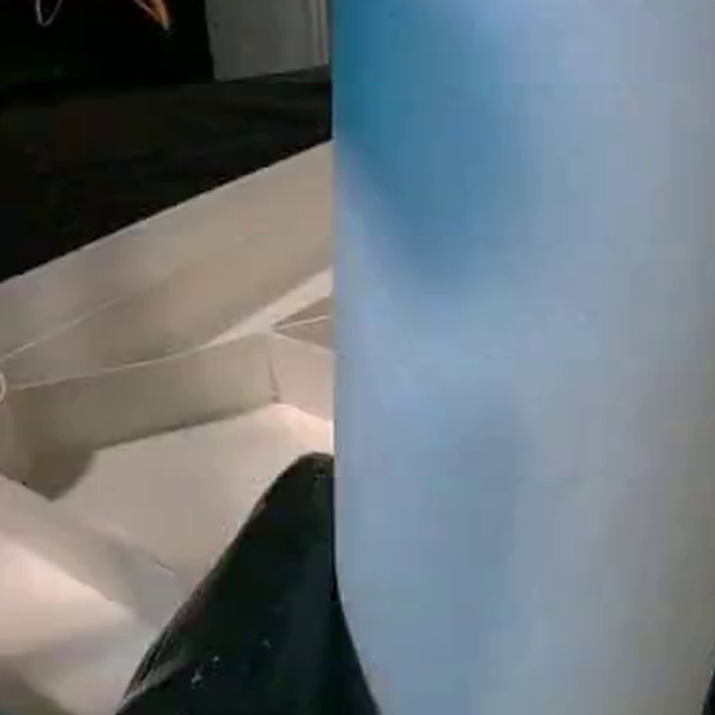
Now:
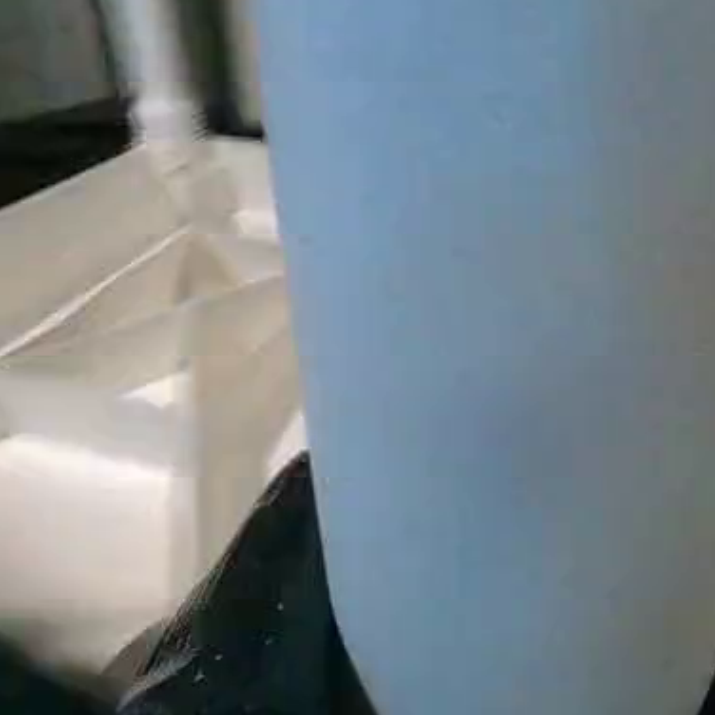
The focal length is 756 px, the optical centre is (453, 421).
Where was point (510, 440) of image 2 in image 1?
out of view
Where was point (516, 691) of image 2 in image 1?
out of view
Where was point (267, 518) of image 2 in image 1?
on the gripper
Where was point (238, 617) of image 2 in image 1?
on the gripper
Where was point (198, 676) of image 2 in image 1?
on the gripper
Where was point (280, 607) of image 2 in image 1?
on the gripper
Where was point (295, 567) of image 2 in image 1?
on the gripper
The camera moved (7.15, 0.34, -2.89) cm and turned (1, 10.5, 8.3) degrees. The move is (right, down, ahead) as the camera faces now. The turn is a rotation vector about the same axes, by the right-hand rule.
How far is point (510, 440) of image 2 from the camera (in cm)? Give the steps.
In image 1: out of view, so can't triangulate
Estimated depth ≈ 5.3 cm
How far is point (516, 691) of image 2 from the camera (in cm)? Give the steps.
In image 1: out of view, so can't triangulate
Estimated depth ≈ 6.5 cm
